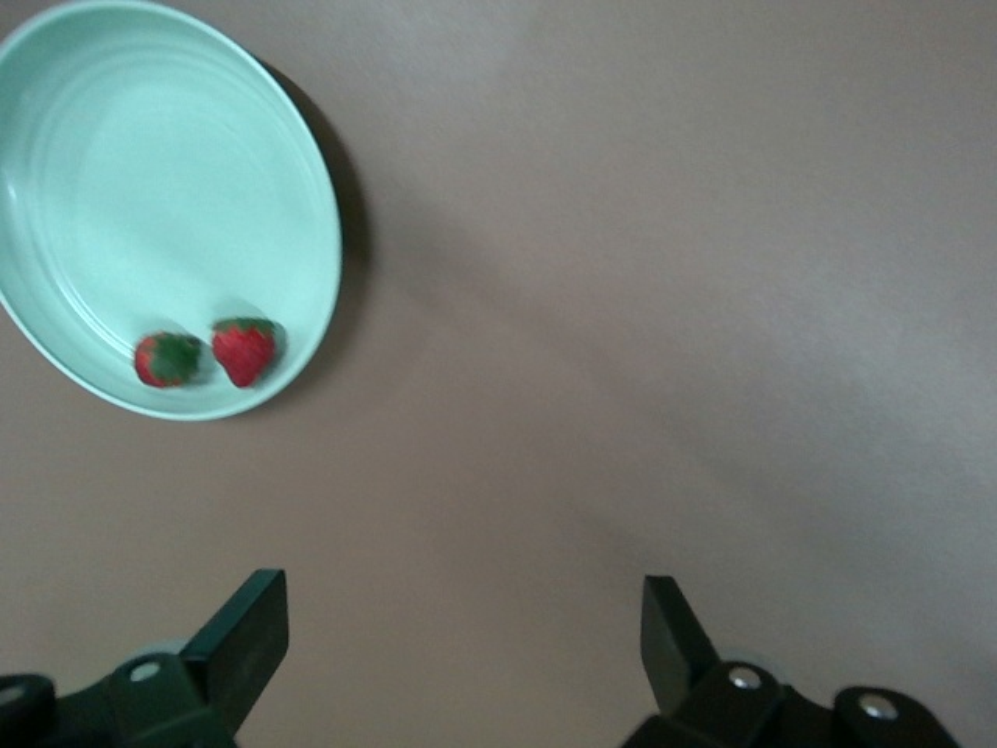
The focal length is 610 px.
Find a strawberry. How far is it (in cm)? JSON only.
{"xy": [243, 342], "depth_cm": 30.5}
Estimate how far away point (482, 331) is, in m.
0.312
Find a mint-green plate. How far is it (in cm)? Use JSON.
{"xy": [167, 201], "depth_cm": 31.2}
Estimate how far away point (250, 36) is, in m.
0.286
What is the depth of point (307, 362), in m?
0.330
